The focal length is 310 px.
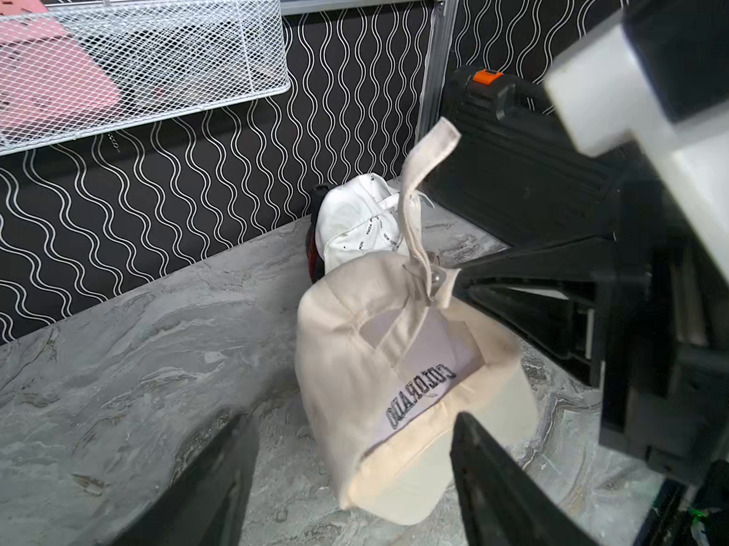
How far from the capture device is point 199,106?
36.8cm

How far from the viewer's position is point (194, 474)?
0.071 metres

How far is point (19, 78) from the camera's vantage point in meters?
0.269

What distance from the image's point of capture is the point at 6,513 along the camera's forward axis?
34.8 centimetres

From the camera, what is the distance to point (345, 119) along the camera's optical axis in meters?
0.667

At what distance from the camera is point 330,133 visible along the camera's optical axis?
665 mm

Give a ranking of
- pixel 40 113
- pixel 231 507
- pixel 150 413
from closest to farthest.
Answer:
pixel 231 507 < pixel 40 113 < pixel 150 413

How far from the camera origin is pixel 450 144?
5.65 inches

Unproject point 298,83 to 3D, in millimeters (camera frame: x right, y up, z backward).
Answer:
(-125, 336, -558)

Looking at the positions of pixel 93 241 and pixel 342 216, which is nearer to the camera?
pixel 342 216

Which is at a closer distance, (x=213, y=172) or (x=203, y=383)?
(x=203, y=383)

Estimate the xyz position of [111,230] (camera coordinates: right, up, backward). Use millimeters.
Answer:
(-437, 70, -509)

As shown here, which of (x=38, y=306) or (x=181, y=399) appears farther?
(x=38, y=306)

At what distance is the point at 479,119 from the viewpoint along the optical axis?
58.2 cm

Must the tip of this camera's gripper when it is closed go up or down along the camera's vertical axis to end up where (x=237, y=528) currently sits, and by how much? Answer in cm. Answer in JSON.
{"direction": "down", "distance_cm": 1.9}

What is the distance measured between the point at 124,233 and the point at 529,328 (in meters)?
0.632

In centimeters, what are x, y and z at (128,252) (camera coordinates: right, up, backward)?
(-43.4, 3.7, -54.4)

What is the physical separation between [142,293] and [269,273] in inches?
9.03

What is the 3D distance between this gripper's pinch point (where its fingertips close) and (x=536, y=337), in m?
0.105

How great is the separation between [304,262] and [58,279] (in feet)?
1.361

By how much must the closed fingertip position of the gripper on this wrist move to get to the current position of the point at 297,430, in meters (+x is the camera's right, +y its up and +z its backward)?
(-0.088, -0.152, -0.322)

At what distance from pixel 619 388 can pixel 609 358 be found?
1.1cm

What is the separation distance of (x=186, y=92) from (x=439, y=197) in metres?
0.563

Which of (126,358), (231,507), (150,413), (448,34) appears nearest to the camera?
(231,507)

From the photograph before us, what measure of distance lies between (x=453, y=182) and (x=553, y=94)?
0.640 m

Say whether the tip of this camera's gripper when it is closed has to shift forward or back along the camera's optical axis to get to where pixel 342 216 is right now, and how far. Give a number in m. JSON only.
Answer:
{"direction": "forward", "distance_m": 0.359}

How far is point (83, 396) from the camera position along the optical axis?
17.08 inches
